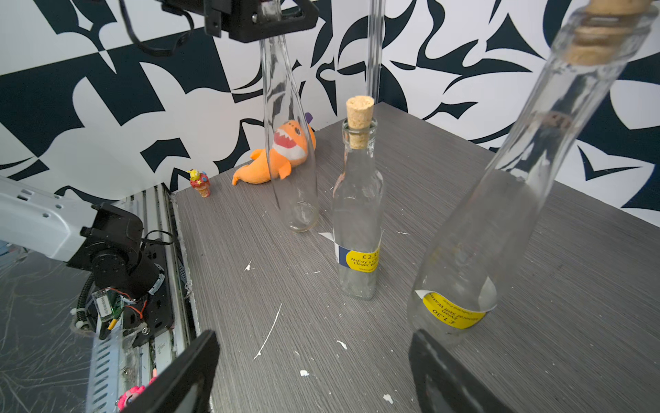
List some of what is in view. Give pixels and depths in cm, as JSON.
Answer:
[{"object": "short bottle", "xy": [357, 221], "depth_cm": 24.2}]

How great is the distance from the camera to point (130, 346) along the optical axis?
0.346 m

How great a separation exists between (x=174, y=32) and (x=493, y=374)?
76.3cm

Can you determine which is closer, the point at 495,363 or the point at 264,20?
the point at 264,20

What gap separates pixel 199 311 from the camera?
1.229ft

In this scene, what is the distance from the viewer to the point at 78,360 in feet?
1.127

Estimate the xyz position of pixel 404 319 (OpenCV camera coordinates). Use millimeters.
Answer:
(123, 147, 326)

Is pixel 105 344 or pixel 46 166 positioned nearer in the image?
pixel 105 344

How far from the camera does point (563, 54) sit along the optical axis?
109 millimetres

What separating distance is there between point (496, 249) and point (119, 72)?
2.240ft

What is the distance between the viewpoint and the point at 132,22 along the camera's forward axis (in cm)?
44.8

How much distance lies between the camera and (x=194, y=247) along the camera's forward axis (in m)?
0.468

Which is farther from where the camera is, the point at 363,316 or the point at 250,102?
the point at 250,102

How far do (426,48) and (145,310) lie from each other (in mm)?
846

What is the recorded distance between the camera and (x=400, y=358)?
296 mm

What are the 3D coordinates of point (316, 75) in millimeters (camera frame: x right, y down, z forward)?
(-5, -368, 687)

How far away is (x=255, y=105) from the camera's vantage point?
0.643 metres

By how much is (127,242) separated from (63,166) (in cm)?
36.1
